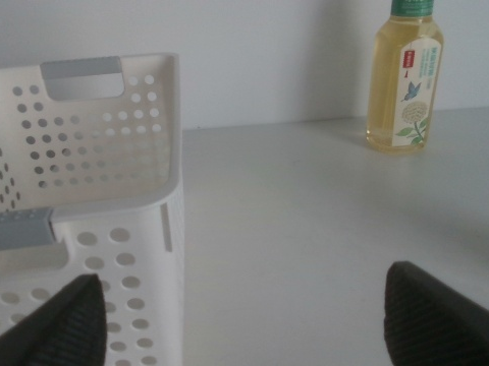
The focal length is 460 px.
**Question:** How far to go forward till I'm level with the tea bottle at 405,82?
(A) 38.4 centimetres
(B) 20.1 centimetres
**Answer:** A

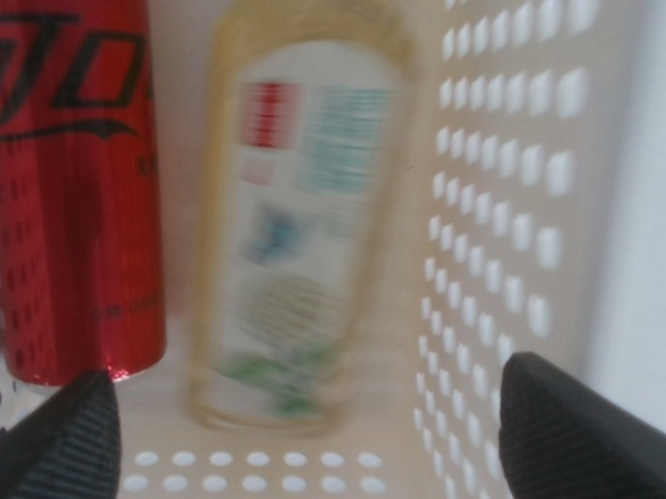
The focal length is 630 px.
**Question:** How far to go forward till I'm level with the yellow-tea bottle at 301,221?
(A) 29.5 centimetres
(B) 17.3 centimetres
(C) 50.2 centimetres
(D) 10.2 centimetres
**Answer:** D

